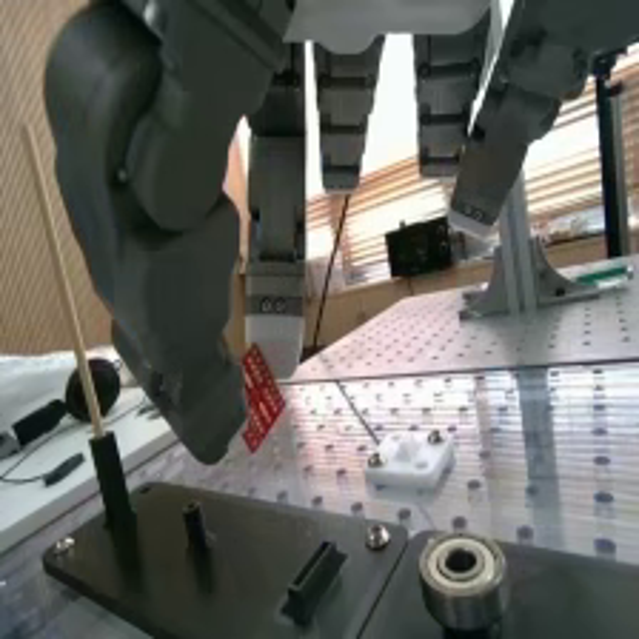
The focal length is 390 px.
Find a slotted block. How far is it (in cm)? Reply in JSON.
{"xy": [315, 583], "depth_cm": 13.9}
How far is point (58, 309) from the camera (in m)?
2.281
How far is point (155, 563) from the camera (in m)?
0.185
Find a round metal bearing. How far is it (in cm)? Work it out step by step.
Position in the image: (463, 577)
Edge pixels: (423, 586), (506, 586)
Size in the image = 506 - 423 = 83 px
Actual size ≈ 2.2 cm
Distance from the camera = focal length · actual size / size in the image = 390 · 2.2 / 83 = 10.3 cm
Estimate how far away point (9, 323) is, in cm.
208.4
